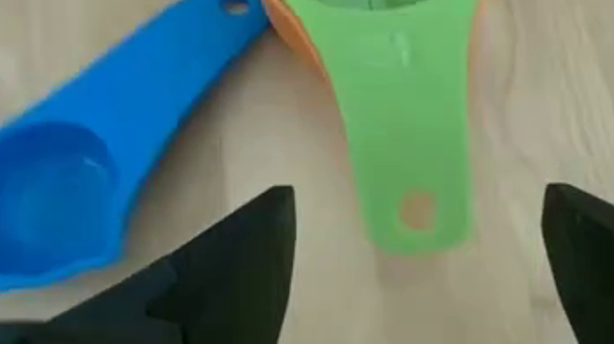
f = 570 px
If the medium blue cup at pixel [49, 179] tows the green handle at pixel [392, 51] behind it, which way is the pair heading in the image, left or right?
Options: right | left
left
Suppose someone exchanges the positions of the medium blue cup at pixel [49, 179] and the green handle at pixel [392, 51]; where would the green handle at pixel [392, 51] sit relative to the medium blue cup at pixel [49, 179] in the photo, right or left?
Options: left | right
left
